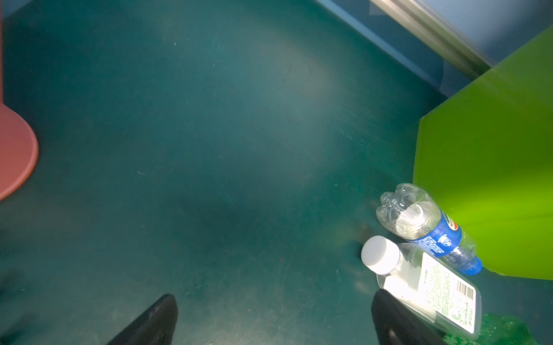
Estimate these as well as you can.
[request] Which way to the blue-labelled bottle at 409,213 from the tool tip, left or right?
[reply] right
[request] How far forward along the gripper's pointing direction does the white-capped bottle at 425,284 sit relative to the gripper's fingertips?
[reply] about 84 millimeters
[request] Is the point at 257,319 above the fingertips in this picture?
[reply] no
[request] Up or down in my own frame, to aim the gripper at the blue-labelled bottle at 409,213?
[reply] down
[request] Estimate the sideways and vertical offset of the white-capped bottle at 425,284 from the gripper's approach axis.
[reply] right: 174 millimeters, down: 101 millimeters
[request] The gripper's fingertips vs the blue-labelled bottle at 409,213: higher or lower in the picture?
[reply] lower
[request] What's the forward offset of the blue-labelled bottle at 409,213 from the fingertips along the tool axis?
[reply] about 130 millimeters
